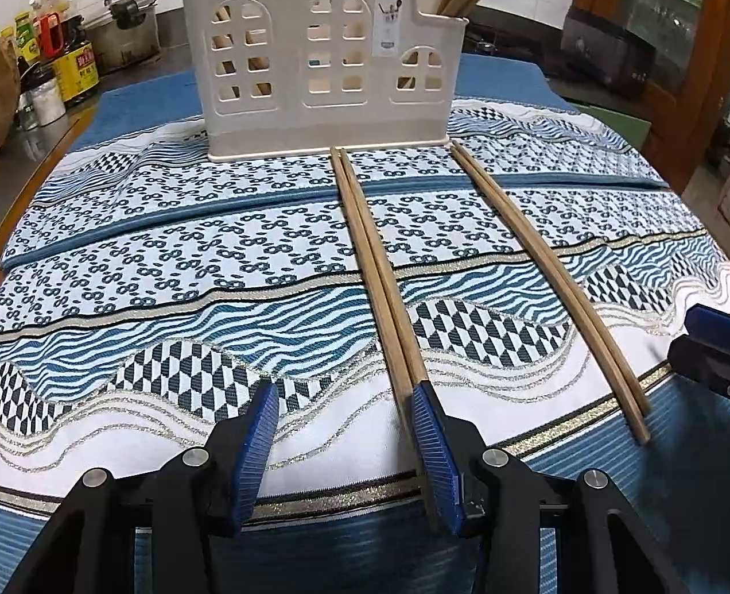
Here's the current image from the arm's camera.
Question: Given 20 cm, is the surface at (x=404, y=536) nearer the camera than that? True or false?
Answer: True

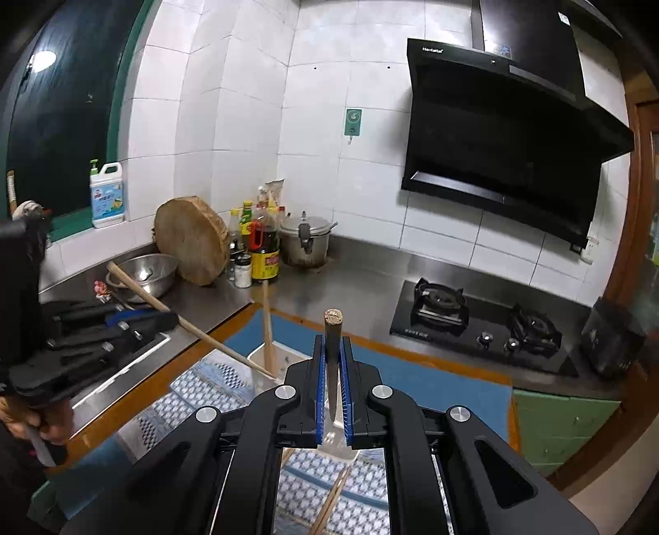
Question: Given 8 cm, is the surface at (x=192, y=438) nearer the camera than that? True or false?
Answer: True

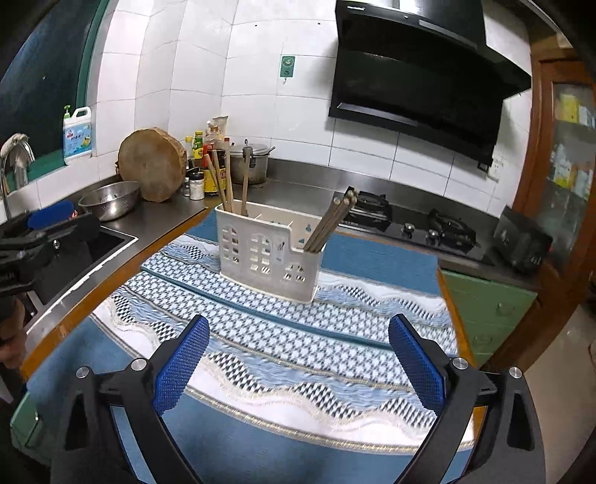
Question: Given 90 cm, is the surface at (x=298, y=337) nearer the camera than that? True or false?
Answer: True

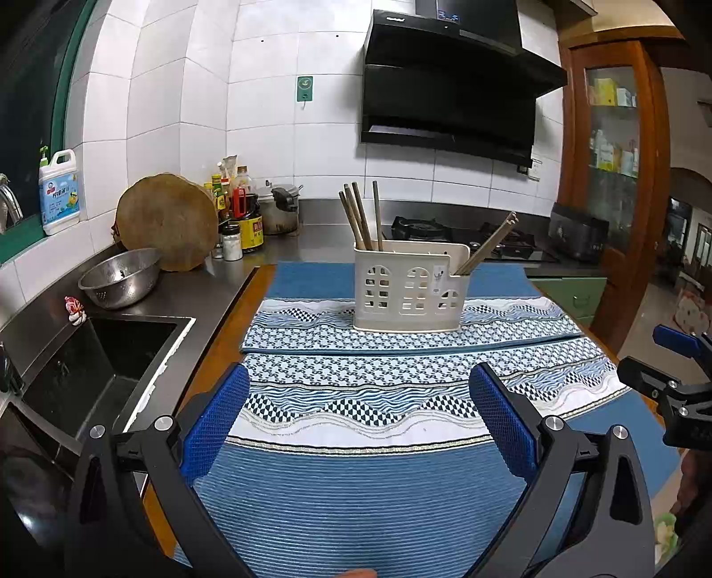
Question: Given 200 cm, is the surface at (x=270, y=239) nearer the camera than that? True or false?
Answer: True

